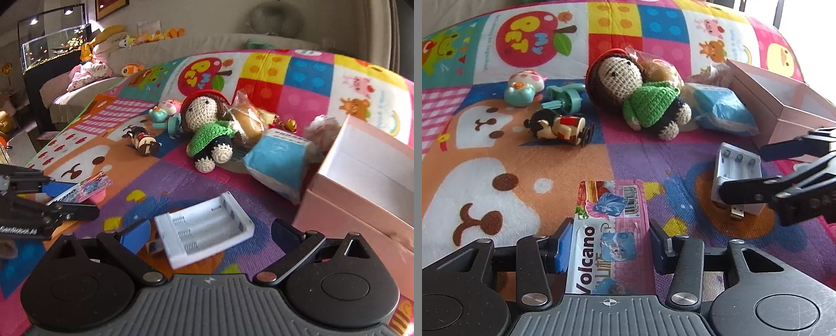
Query: depth from camera for the colourful play mat at (x=472, y=177)
Report lengths in cm. Digits only.
Result: 19.1
Query: Can you tell how far the crochet doll at (x=635, y=93) is from the camera (cm)? Digits only.
Result: 27.9
Query: distance the crochet doll at (x=635, y=93) and the charger at (x=737, y=171)
Report lengths in cm. Digits only.
Result: 14.0
Query: Who's farther from the camera here, the charger at (x=737, y=171) or the blue pack at (x=724, y=110)?
Result: blue pack
Query: Between the point at (x=745, y=235) and the mushroom toy at (x=523, y=86), which is nearer the lens?
Result: point at (x=745, y=235)
Query: distance from camera to the point at (x=786, y=26) (cm)? Digits only.
Result: 205.4
